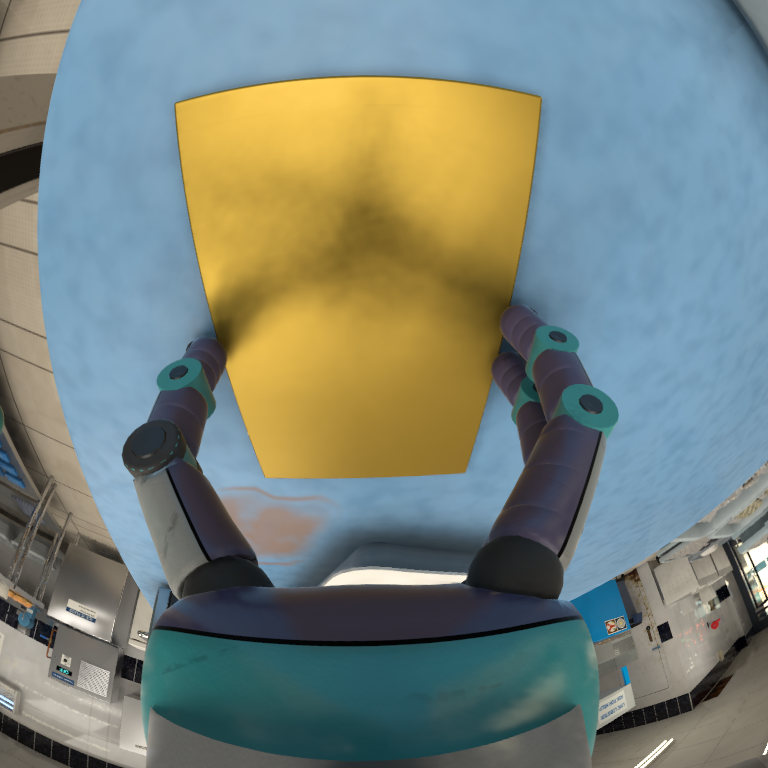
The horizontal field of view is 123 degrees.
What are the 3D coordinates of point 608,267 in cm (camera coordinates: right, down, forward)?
(8.0, -4.1, 10.4)

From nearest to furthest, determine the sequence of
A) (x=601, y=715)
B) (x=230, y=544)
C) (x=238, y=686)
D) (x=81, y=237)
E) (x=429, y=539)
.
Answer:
(x=238, y=686) < (x=230, y=544) < (x=81, y=237) < (x=429, y=539) < (x=601, y=715)

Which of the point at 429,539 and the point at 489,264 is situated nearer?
the point at 489,264

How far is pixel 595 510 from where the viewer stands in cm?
22.5

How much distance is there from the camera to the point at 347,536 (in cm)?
21.5

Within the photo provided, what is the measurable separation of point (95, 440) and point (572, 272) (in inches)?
9.34

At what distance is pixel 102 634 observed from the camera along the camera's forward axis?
1.756 meters

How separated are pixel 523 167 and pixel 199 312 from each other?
0.111 meters

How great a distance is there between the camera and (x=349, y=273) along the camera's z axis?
0.102m

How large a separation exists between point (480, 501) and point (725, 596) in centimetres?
871.7

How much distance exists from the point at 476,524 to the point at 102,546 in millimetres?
3832

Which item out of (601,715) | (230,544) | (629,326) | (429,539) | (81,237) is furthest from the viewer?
(601,715)

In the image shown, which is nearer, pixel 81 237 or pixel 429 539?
pixel 81 237

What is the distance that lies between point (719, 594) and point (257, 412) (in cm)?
858.1

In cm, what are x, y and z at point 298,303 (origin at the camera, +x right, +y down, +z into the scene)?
(-2.7, -2.5, 10.7)

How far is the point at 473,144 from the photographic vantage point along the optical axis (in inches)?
3.06

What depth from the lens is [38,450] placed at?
1496 millimetres

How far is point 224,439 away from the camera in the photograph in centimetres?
15.0

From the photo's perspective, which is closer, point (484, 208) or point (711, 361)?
point (484, 208)

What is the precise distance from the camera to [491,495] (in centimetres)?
19.2

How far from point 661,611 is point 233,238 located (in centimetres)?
579.4

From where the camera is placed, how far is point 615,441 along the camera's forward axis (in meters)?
0.170

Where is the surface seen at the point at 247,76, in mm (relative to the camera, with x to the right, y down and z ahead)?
(-36, -80, 64)
